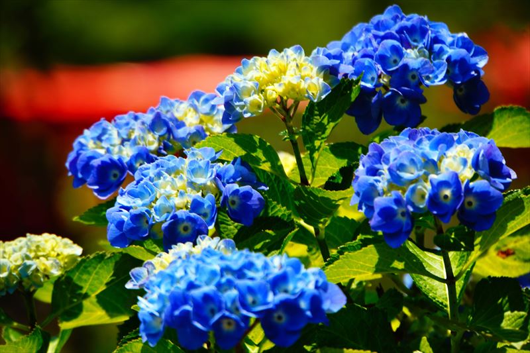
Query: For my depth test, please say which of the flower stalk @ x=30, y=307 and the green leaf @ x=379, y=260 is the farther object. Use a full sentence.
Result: Checking the flower stalk @ x=30, y=307 against the green leaf @ x=379, y=260, the farther from the camera turns out to be the flower stalk.
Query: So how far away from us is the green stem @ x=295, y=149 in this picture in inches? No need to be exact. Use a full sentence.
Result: Measured from the camera, the green stem @ x=295, y=149 is 38 inches away.
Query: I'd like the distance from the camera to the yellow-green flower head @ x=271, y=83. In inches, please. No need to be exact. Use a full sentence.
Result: From where the picture was taken, the yellow-green flower head @ x=271, y=83 is about 38 inches away.
